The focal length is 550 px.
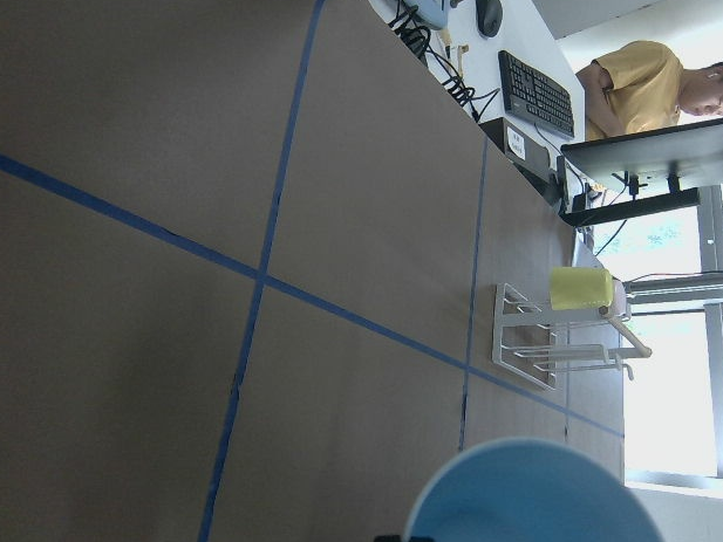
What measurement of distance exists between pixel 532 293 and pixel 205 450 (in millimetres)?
720

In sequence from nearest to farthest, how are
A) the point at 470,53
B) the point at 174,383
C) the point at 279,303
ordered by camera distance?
the point at 174,383 < the point at 279,303 < the point at 470,53

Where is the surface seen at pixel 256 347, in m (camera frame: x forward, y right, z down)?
(0.496, -0.096, 0.069)

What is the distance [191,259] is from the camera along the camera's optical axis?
454 millimetres

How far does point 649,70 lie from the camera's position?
6.802 ft

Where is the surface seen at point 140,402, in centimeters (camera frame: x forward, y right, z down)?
(40.6, -16.5, 9.8)

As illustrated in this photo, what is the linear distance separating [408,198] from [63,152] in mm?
429

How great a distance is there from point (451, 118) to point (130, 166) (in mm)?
541

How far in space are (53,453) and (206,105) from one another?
0.989 ft

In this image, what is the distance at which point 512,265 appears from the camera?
94.7 cm

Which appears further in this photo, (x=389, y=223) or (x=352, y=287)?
(x=389, y=223)

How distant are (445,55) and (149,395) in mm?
881

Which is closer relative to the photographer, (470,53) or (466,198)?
(466,198)

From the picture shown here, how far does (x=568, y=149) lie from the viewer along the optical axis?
1109 mm

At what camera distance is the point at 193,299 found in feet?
1.479

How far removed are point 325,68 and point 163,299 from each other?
33.0 centimetres

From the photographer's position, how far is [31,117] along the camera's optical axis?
370 millimetres

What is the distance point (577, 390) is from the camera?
1.124m

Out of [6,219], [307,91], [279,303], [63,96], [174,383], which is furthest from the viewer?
[307,91]

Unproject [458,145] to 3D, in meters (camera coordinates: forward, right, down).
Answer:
(0.840, 0.150, -0.193)

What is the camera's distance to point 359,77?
2.167 feet

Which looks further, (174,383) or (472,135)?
(472,135)

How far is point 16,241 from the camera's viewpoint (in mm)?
355
